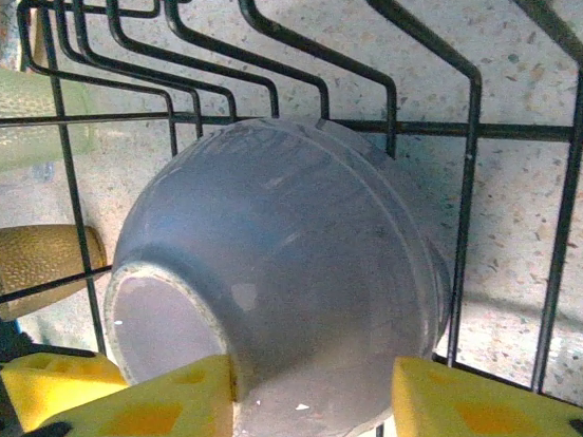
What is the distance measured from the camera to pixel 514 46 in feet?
0.401

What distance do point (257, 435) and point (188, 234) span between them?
0.053m

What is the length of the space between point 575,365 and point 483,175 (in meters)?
0.069

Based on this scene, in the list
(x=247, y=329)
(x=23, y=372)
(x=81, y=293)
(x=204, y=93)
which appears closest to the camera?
(x=247, y=329)

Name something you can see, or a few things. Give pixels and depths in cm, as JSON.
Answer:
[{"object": "tipped lilac bowl", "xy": [289, 264], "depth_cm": 9.6}]

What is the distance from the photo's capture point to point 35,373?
0.193 meters

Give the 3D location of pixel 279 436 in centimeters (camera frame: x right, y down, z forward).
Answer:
(-0.3, 5.5, 10.4)

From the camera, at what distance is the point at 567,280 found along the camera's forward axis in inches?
4.93

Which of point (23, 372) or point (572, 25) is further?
point (23, 372)

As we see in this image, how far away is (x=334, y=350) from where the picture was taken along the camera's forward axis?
9.9 cm

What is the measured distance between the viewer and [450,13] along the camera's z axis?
0.437 feet

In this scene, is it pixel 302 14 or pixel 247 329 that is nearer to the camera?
pixel 247 329

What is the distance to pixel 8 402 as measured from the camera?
7.61 inches

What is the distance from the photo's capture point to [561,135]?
0.385 ft

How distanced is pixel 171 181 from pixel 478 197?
0.329ft

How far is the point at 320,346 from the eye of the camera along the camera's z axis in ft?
0.322

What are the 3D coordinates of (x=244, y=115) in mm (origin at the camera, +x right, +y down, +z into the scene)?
(-24, -52, 211)

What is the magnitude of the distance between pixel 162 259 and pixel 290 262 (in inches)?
1.23
